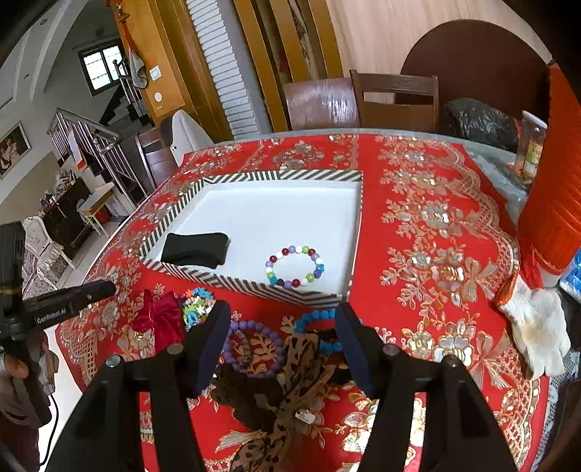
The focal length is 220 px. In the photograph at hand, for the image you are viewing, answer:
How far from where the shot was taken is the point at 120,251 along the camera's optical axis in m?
0.416

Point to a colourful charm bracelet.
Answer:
(196, 305)

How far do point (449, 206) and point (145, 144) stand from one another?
1.409m

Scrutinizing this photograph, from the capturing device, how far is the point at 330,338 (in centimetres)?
19.3

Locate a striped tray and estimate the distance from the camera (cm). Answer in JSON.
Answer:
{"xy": [251, 283], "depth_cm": 22.9}

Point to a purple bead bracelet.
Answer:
[251,348]

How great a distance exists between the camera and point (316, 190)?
0.371m

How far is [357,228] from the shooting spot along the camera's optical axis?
0.946ft

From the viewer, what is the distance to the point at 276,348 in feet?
0.666

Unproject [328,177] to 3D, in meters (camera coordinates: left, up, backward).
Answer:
(-0.080, 0.119, -0.353)

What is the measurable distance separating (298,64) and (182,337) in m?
1.154

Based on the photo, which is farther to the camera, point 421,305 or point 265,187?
point 265,187

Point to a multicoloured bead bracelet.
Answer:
(295, 265)

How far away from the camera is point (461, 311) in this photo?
176mm

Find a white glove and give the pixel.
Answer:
(534,326)

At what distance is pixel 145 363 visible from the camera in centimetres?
6.7

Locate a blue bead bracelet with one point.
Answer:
(316, 326)

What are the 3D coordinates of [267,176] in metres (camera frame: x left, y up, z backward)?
(0.025, 0.133, -0.395)

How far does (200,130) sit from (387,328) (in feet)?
3.803

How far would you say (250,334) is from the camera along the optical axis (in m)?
0.227

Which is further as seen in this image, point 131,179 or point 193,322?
point 131,179

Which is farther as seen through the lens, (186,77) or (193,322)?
(186,77)

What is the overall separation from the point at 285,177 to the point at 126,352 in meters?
0.385
